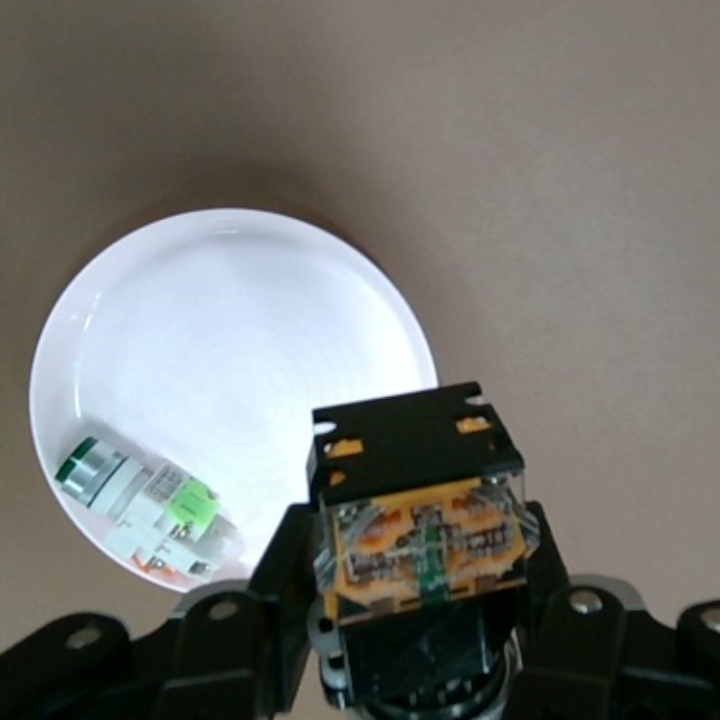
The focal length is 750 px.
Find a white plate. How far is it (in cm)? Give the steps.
Location: (230, 334)
Endpoints: (70, 518), (343, 242)
Span in the image = sqrt((343 - 70)^2 + (518 - 242)^2) = 388 px
Actual span: about 17.7 cm
Depth = focal length * actual span / span in the image = 750 * 17.7 / 388 = 34.2 cm
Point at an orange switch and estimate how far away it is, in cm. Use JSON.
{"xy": [422, 526], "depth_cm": 12.4}
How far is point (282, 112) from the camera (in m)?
0.341
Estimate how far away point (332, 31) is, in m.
0.337
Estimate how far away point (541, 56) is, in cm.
34.4
